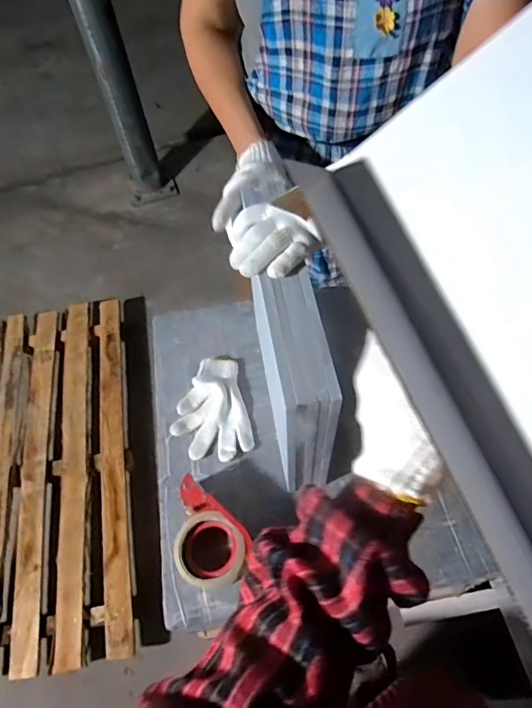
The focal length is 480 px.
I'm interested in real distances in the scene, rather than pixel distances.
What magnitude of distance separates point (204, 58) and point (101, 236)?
3.747 ft

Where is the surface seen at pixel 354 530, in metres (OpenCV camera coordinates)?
(0.050, 0.100, 0.271)

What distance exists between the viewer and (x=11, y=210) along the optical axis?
1819 millimetres

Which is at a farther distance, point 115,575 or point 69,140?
point 69,140

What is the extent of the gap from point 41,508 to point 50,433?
201mm

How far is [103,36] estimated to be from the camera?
4.472ft

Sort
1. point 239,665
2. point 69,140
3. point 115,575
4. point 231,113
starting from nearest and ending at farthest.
point 239,665, point 231,113, point 115,575, point 69,140

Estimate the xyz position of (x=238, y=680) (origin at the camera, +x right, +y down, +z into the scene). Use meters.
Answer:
(-0.015, 0.172, 0.252)

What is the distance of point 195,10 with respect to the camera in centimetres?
65.7

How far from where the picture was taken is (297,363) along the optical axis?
46.6cm

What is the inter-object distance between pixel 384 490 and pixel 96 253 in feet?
5.239

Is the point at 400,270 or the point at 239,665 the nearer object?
the point at 239,665

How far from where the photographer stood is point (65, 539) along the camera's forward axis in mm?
1177

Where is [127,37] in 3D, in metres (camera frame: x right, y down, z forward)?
(-0.552, -1.265, 1.908)

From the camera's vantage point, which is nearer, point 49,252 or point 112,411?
point 112,411

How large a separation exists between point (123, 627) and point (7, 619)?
27.6 cm

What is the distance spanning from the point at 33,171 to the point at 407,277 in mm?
2198

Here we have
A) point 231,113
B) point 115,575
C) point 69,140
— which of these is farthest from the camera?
point 69,140

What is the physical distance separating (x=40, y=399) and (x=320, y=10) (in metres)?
1.195

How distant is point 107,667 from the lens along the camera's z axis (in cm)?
109.4

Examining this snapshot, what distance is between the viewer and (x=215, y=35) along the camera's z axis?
0.668 m

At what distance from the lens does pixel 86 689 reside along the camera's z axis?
1.064m

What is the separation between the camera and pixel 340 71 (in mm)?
573
